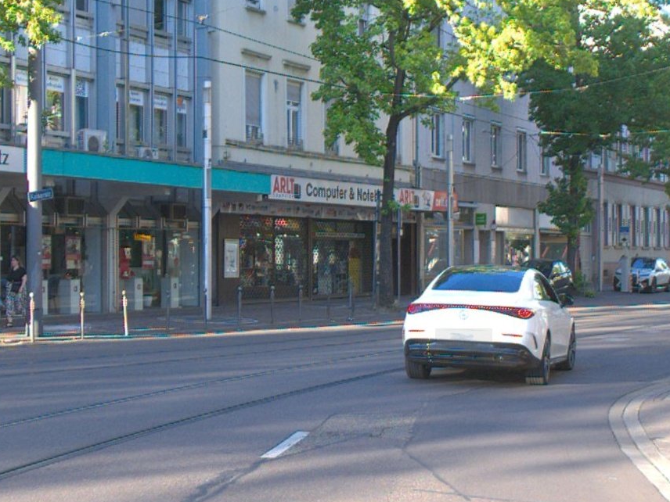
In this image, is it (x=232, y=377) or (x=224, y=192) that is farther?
(x=224, y=192)

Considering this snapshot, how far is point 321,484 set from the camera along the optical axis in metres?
8.91

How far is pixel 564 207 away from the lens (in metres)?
56.6

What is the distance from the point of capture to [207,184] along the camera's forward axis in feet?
109

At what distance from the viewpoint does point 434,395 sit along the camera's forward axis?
14.8 metres

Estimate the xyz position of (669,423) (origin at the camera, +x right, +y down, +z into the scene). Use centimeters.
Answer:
(325, 160, 1245)

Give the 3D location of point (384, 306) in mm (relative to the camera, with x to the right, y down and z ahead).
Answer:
(1560, 1655, 40092)

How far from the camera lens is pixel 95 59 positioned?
34.8m

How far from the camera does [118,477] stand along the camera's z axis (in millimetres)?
8919

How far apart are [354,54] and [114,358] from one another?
67.6ft

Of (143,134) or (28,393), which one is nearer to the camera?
(28,393)

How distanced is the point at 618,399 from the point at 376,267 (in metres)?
27.0

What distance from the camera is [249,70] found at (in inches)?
1620

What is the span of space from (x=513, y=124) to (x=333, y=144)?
57.4ft

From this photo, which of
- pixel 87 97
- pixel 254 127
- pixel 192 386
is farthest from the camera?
pixel 254 127

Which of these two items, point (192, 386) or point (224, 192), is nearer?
point (192, 386)

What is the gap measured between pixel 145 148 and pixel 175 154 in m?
3.26

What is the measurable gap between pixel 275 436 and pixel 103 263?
80.2 ft

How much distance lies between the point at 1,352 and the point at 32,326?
379 centimetres

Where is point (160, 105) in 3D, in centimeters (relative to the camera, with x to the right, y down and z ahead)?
(-524, -415, 3778)

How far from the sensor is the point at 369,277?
48396mm

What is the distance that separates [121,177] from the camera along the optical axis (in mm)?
31543

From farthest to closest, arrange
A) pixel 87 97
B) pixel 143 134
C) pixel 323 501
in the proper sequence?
pixel 143 134, pixel 87 97, pixel 323 501
